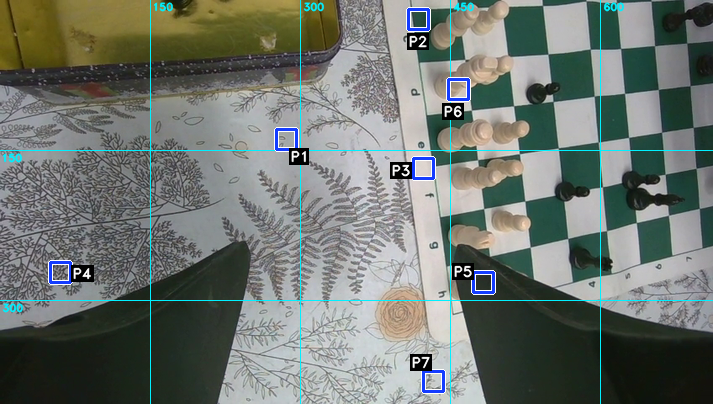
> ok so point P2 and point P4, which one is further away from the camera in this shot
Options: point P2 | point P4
point P2
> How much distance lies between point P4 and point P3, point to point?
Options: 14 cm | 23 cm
23 cm
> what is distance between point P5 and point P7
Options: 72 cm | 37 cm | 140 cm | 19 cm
19 cm
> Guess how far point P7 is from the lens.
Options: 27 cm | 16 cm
27 cm
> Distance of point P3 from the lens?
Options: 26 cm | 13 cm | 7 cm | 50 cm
26 cm
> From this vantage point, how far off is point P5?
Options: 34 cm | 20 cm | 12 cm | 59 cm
12 cm
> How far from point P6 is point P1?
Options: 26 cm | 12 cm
12 cm
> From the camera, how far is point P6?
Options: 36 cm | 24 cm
24 cm
